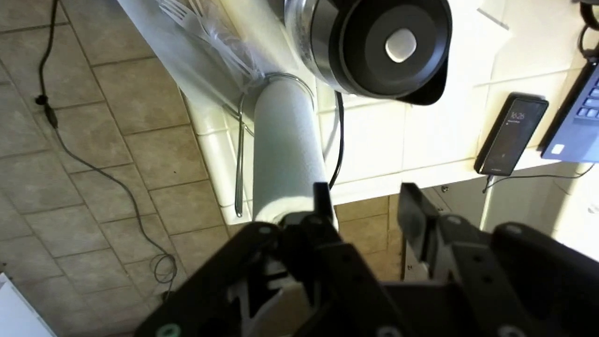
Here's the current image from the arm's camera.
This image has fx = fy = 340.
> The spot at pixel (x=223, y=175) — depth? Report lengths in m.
0.61 metres
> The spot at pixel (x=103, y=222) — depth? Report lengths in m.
1.71 metres
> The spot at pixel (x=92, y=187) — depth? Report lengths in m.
1.60 metres
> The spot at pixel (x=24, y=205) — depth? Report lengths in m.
1.60 metres
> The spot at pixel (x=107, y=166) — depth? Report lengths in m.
1.55 metres
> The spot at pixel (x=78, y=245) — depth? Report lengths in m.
1.76 metres
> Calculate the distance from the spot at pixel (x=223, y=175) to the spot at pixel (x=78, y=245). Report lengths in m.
1.58 metres
